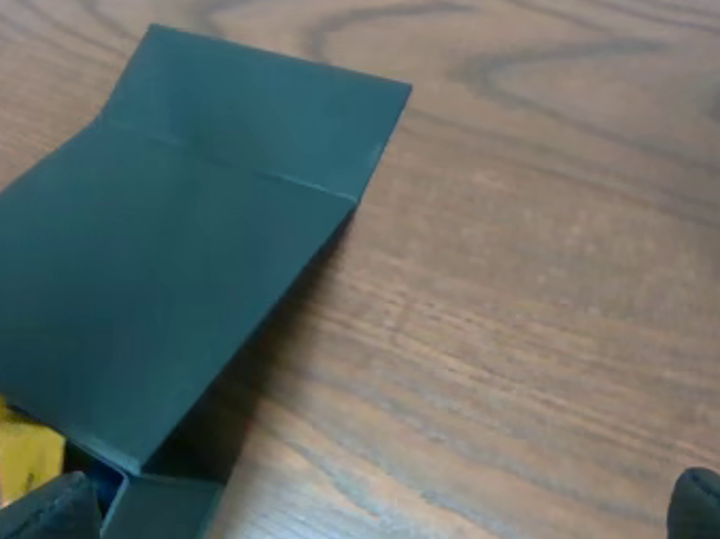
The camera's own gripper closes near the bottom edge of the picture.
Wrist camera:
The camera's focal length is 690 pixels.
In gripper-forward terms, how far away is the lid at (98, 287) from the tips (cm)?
approximately 24.6 centimetres

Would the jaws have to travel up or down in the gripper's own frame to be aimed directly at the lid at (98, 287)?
down

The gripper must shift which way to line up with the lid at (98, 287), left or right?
left

